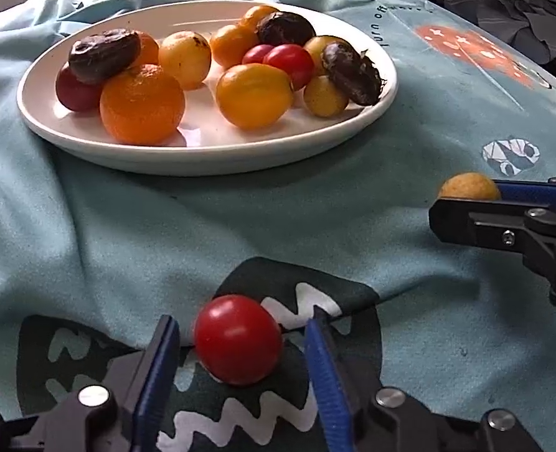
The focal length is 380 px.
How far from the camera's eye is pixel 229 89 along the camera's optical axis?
191mm

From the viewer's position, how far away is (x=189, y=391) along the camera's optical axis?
0.405ft

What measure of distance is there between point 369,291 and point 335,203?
49mm

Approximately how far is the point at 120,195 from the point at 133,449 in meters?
0.128

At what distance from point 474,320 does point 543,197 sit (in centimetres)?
6.2

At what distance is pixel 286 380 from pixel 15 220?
123 mm

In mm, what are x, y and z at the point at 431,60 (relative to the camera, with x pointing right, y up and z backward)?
(143, 149, -307)

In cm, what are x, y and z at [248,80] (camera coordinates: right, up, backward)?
(-1.5, 7.6, -18.9)

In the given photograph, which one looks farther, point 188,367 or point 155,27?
point 155,27

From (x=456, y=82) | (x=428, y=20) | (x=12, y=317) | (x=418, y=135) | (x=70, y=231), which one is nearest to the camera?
(x=12, y=317)

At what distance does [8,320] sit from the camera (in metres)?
0.116

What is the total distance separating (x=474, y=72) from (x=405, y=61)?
73 mm

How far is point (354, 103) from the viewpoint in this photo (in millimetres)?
210

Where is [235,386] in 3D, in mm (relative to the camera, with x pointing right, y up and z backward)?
(-14, -57, -127)

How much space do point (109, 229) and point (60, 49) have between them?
18.9 cm

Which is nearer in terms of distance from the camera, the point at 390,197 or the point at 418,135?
the point at 390,197

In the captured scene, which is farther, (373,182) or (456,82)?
(456,82)

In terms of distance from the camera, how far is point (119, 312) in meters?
0.133

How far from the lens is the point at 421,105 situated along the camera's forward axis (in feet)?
0.839

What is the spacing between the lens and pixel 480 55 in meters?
0.336

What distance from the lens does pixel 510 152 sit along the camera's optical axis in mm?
229

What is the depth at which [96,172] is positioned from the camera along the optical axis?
6.84 inches

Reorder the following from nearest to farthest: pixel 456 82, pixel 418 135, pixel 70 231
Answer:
1. pixel 70 231
2. pixel 418 135
3. pixel 456 82
